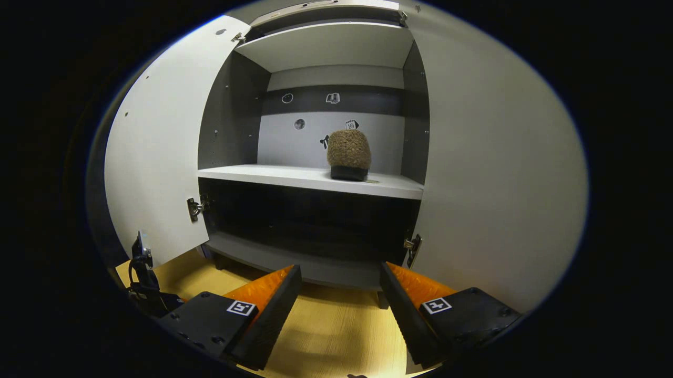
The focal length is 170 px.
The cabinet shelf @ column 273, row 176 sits 271 mm from the camera.
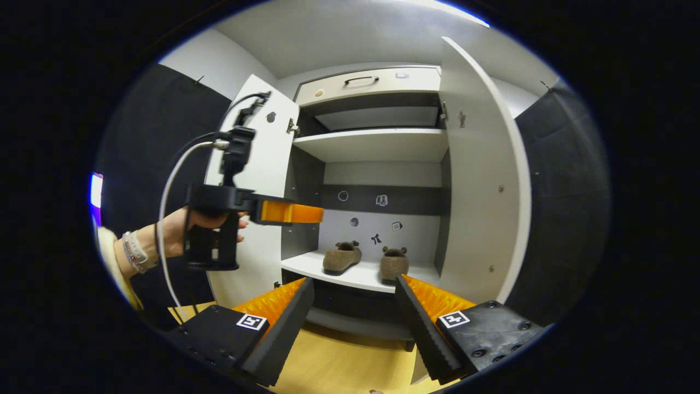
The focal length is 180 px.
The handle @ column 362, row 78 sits 468 mm from the camera.
